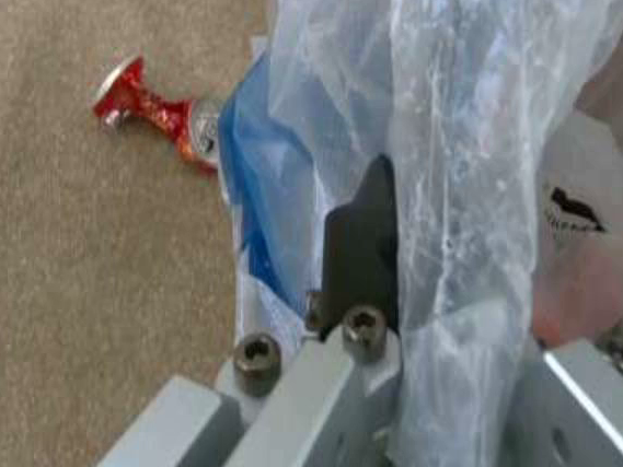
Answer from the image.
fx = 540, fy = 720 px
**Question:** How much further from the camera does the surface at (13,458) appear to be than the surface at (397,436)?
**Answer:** around 30.2 cm

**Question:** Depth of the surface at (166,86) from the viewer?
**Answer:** around 53.8 cm

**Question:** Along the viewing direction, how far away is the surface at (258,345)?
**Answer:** around 10.0 cm

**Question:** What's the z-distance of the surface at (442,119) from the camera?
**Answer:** around 9.9 cm

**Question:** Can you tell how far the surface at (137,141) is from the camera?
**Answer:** around 50.8 cm

